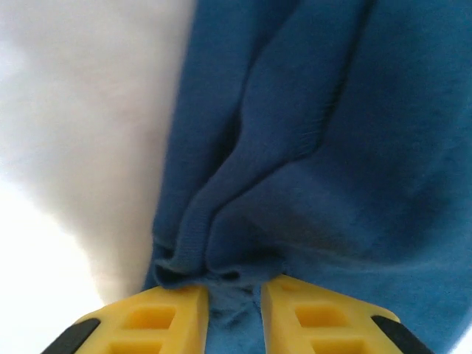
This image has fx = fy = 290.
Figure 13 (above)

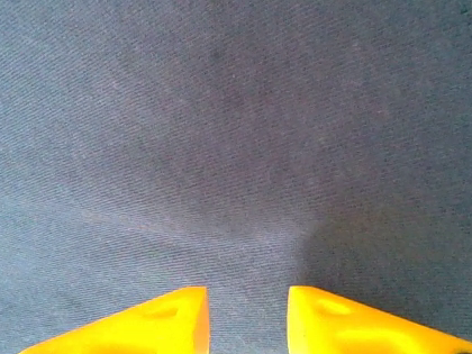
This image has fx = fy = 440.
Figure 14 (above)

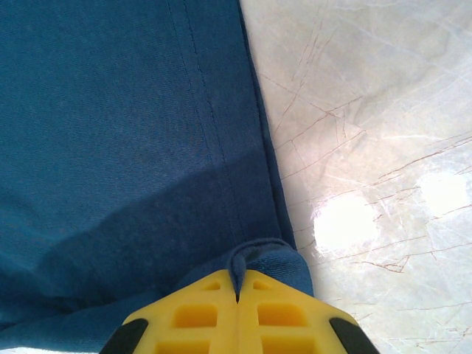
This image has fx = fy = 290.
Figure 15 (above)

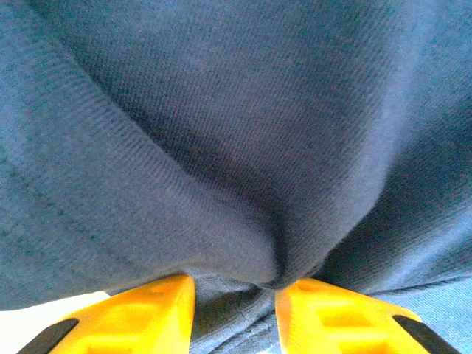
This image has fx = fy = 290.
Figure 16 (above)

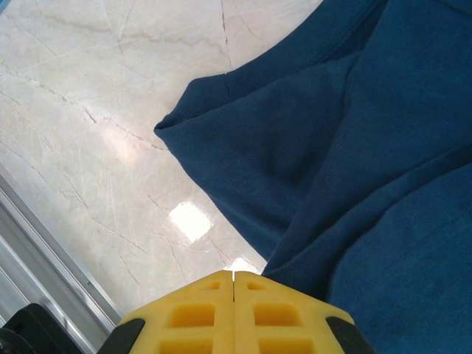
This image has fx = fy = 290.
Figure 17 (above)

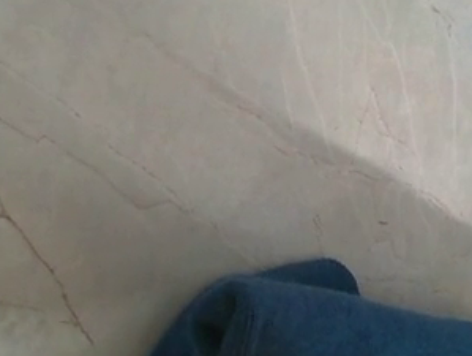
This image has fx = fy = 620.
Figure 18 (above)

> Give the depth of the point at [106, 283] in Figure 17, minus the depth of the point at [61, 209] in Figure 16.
14.1 centimetres
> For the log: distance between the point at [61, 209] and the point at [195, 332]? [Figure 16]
6.0 centimetres
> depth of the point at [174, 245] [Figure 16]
6.9 centimetres
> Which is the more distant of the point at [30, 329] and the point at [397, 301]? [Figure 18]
The point at [397, 301]
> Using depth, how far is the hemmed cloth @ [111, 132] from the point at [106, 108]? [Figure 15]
1.2 centimetres
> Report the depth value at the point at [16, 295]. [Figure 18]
9.7 centimetres
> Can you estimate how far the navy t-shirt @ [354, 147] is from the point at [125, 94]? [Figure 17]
14.0 centimetres
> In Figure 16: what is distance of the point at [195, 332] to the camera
9.4 centimetres
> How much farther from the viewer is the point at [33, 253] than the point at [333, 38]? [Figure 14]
7.2 centimetres
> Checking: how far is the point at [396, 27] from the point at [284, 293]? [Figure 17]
14.0 centimetres
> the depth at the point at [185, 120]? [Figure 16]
6.6 centimetres
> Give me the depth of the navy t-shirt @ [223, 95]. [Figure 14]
9.5 centimetres
